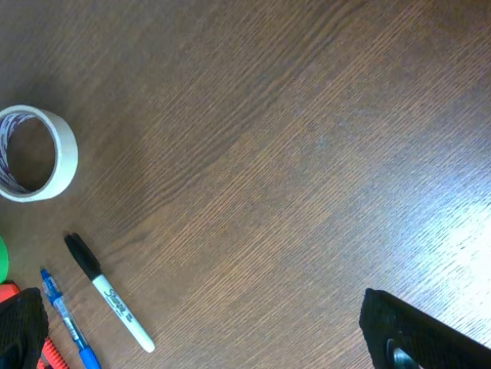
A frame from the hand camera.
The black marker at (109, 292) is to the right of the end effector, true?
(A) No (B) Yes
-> A
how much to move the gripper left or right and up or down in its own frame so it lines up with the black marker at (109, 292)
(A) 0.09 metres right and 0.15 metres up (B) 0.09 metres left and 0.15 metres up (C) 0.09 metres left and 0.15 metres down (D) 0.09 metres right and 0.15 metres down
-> C
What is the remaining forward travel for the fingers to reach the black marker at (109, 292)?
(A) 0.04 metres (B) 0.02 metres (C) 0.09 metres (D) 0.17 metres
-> D
